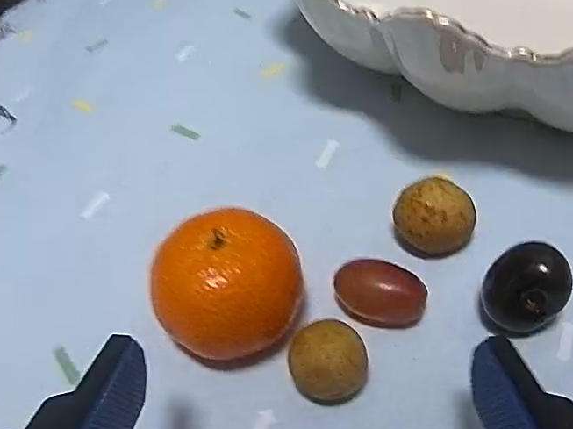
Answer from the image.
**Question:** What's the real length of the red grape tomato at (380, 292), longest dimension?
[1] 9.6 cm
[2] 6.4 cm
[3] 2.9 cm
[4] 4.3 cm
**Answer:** 3

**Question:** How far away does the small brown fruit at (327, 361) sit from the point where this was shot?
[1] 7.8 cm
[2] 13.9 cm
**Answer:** 2

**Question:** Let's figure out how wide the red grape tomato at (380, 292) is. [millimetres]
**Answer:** 20 mm

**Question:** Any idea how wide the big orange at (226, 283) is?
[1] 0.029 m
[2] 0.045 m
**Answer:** 2

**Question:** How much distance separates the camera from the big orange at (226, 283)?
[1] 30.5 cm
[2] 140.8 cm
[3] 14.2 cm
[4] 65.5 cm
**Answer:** 3

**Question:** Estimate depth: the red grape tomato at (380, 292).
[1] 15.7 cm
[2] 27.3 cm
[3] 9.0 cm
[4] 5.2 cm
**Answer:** 1

